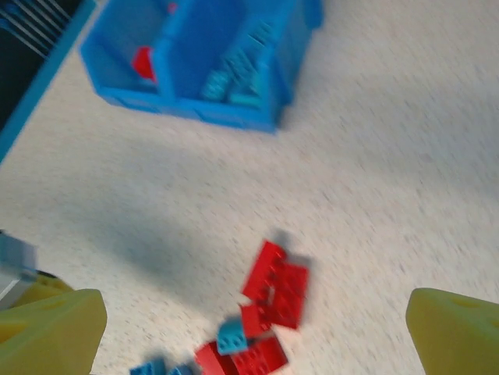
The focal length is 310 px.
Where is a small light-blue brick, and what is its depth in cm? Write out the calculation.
Location: (231, 339)
Edge pixels: (226, 321), (234, 352)
Size in the image = sqrt((234 - 226)**2 + (352 - 321)**2) = 32 px
Real size ~ 3.4 cm
Distance = focal length * real size / size in the image = 310 * 3.4 / 32 = 32.9 cm
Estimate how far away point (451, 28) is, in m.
0.387
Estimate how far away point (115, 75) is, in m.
0.490
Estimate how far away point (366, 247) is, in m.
0.332
